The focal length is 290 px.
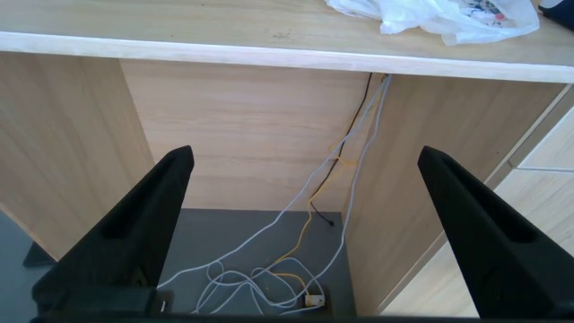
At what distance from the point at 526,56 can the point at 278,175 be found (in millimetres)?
859

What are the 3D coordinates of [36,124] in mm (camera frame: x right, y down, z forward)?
(-442, -89, 531)

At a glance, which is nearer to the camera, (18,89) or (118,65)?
(18,89)

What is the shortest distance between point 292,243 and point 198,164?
473mm

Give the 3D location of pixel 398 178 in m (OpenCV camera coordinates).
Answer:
(0.293, 0.013, 0.737)

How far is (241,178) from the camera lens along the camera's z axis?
1.115 meters

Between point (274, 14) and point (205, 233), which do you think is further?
point (205, 233)

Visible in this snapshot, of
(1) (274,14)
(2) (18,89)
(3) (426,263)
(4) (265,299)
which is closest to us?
(1) (274,14)

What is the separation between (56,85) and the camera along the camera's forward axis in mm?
563

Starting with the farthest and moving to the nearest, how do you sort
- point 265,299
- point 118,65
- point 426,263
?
point 265,299 → point 118,65 → point 426,263

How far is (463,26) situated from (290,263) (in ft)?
3.247

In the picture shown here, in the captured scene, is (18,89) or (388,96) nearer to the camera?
(18,89)

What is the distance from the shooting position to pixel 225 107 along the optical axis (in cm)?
87.4

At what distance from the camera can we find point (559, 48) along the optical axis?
30.7 centimetres

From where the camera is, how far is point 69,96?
1.968 feet

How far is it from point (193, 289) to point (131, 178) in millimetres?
461

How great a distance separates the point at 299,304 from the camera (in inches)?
41.08

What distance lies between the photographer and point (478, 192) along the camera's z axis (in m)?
0.100

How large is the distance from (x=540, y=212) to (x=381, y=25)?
1.601ft

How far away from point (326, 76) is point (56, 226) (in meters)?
0.727

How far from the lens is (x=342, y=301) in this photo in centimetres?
106.2

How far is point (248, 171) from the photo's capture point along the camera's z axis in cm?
108.5

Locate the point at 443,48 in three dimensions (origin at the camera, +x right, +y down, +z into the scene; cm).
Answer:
(16.3, -12.6, 29.3)
